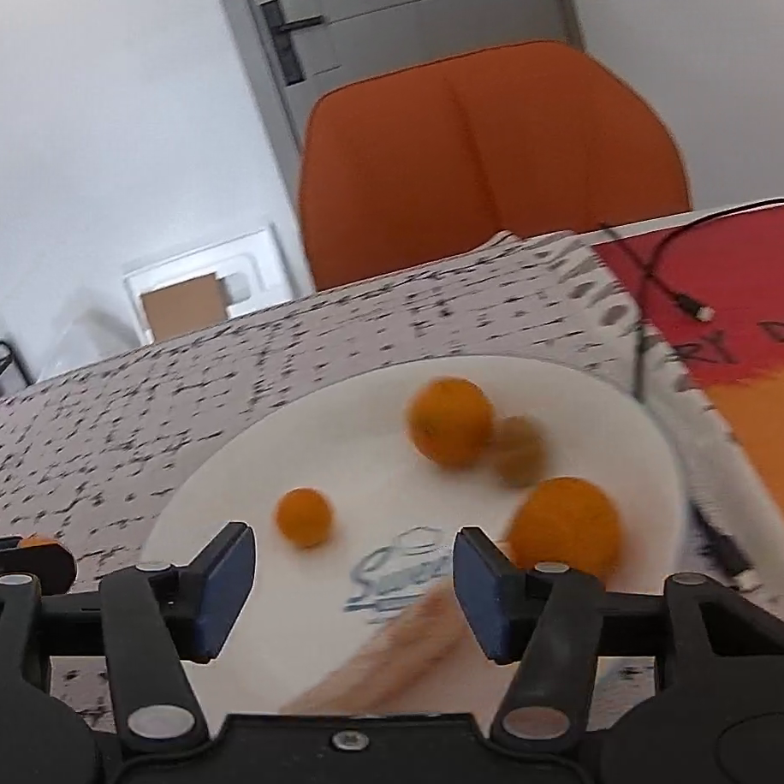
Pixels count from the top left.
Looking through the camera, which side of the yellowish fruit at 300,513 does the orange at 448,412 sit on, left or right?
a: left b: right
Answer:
b: right
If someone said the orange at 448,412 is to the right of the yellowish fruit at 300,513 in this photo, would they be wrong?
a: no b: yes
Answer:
a: no
